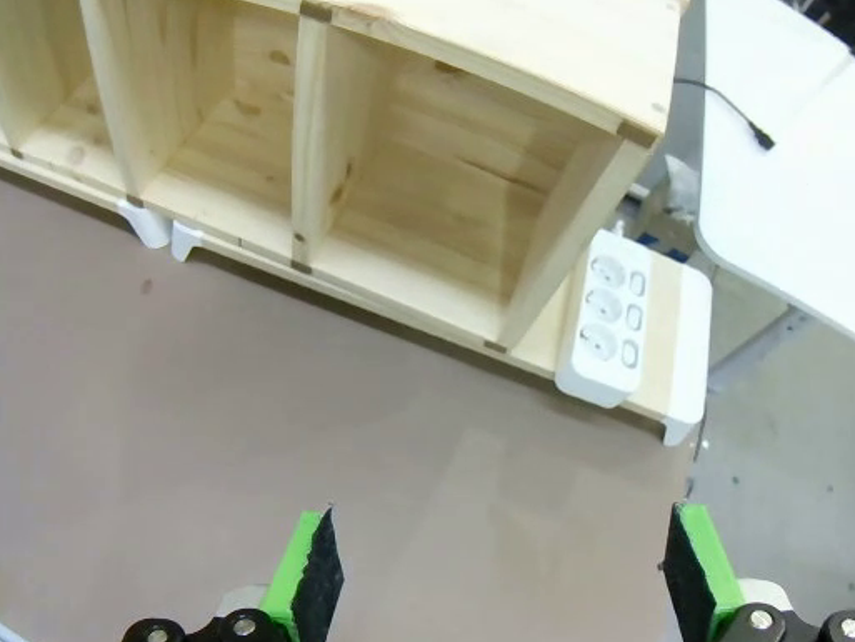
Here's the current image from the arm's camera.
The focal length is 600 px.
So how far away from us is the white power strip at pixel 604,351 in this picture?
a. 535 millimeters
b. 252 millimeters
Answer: a
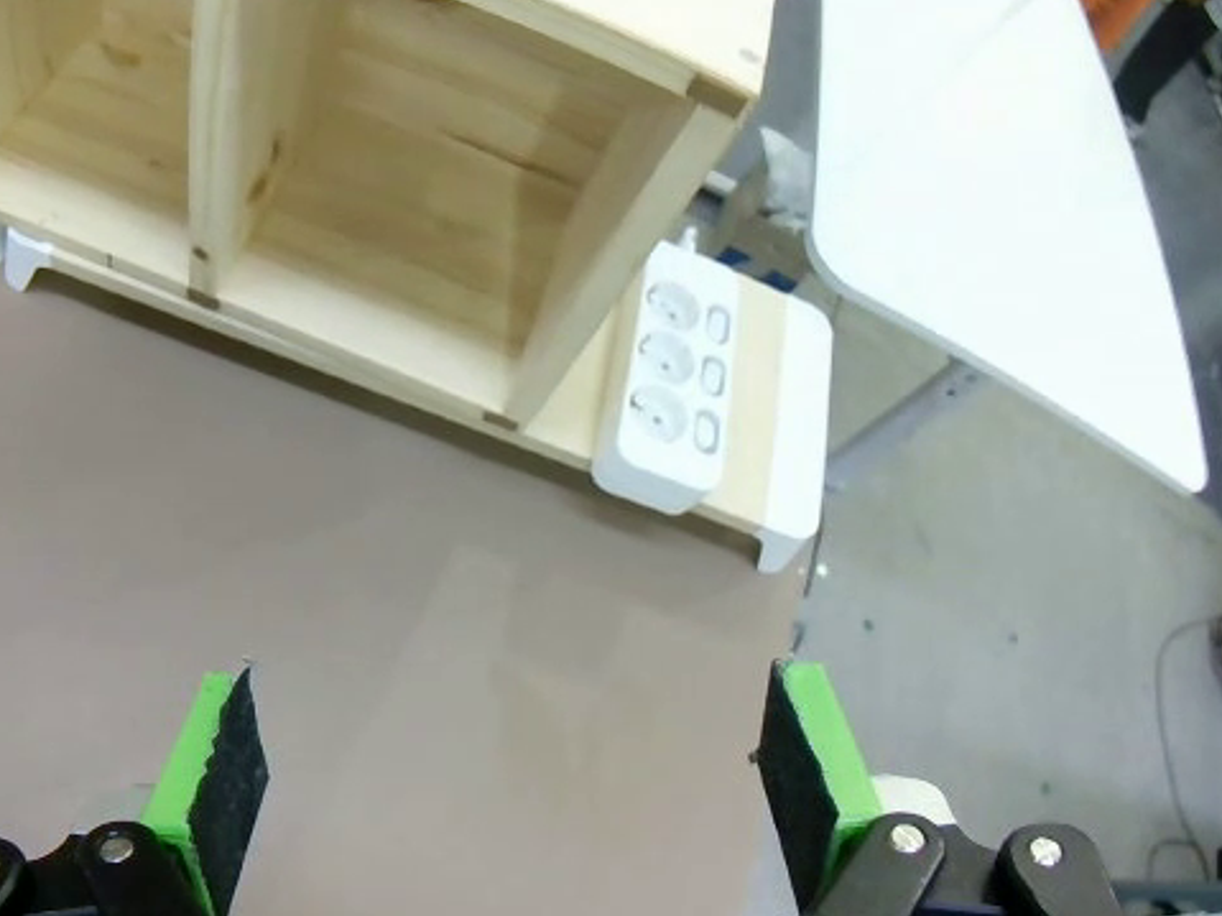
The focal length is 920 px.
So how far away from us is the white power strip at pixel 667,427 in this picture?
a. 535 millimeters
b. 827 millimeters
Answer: a
